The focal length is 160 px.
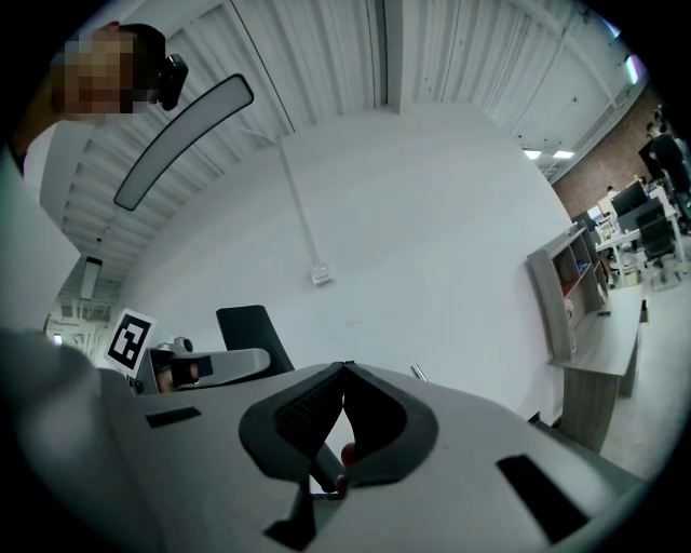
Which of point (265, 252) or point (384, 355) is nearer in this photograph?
point (384, 355)

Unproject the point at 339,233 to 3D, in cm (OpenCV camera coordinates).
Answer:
(-3.1, -22.5, 84.1)

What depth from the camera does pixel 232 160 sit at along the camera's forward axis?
112.3 centimetres

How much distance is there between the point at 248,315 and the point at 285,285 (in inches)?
26.48

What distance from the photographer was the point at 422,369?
646mm

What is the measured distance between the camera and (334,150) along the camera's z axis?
3.244 feet

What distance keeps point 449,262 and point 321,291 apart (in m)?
0.654

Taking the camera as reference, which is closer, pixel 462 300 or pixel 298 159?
pixel 462 300

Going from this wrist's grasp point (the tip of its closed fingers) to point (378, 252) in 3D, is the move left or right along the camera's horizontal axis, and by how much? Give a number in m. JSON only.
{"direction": "right", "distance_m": 0.170}

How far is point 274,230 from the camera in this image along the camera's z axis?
0.909 metres

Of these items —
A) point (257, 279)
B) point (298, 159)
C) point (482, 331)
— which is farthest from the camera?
point (298, 159)

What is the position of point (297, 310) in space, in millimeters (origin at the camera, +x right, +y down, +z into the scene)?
(-240, 170, 788)

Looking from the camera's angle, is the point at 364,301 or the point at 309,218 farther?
the point at 309,218

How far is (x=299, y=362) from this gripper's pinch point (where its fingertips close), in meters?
0.757

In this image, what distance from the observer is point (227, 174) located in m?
1.147

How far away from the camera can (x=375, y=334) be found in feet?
2.340

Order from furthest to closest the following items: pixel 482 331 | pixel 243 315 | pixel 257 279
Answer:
pixel 257 279 > pixel 482 331 > pixel 243 315

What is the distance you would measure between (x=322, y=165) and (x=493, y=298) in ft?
4.232

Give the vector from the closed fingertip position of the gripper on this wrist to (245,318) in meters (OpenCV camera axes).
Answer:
(-0.115, -0.002, 0.071)

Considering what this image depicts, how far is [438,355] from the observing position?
0.648 meters

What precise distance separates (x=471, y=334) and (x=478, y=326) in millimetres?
56

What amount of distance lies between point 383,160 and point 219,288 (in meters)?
1.344

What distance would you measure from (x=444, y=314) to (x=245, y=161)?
1864 millimetres

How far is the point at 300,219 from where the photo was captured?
89.6 cm

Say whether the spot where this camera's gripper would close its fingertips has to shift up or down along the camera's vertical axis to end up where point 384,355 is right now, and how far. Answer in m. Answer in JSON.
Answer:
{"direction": "down", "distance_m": 0.307}

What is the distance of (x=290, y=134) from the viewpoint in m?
1.121

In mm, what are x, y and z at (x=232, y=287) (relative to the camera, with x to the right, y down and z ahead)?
(-686, 68, 877)
